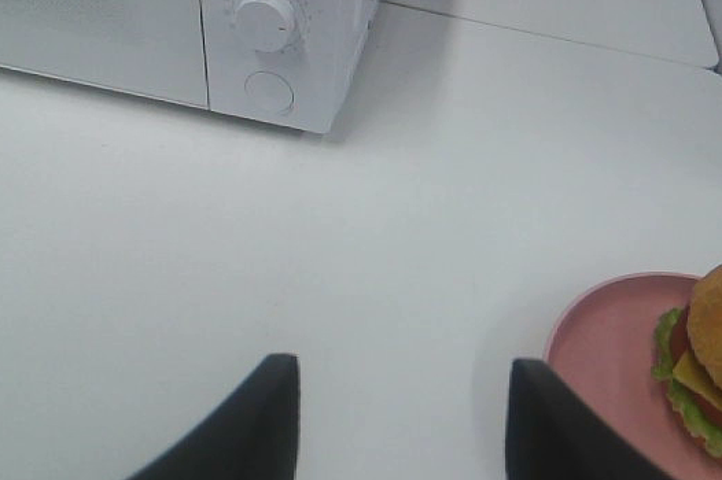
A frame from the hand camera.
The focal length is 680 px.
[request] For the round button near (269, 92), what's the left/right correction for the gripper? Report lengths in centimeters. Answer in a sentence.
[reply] Seen from the wrist camera, the round button near (269, 92) is offset from the fingertips by 9.3 centimeters left.
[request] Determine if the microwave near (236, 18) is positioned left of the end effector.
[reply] Yes
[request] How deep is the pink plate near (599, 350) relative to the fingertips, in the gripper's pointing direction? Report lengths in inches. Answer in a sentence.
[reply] Measured along the approach axis, the fingertips are short of the pink plate near (599, 350) by 10.5 inches.
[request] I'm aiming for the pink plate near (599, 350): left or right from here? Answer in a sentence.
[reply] To grasp the pink plate near (599, 350), the jaws have to slide right.
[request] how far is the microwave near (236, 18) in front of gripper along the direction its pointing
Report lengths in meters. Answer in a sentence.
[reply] The fingertips would come level with the microwave near (236, 18) after a forward move of 0.357 meters.
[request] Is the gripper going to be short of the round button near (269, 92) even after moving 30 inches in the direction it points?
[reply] No
